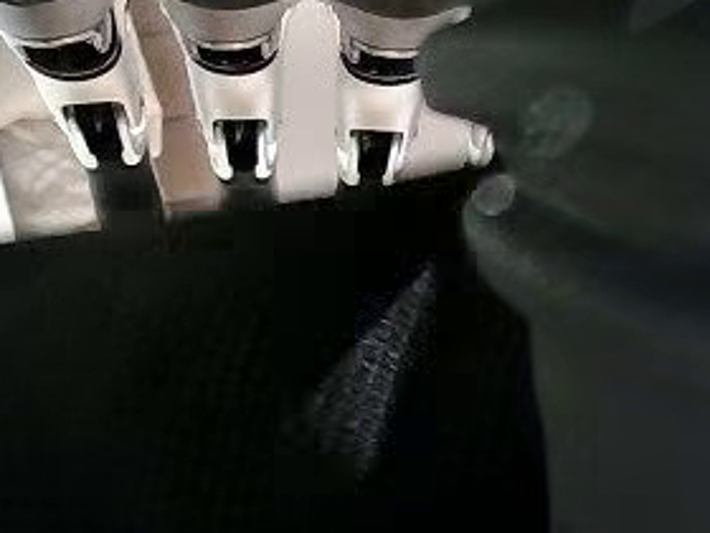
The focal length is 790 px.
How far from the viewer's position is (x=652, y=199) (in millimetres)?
60

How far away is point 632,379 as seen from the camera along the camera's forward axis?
6.2 centimetres

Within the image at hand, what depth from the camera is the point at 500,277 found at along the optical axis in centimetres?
6.9

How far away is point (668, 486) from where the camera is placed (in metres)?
0.063

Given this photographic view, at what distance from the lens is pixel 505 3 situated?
0.063 m

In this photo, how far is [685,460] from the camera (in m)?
0.062

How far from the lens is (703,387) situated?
0.059 meters

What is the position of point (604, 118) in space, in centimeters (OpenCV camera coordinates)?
(1.8, -1.0, 6.0)

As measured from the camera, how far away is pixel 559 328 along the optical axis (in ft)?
0.213

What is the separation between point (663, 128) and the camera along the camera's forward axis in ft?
0.190
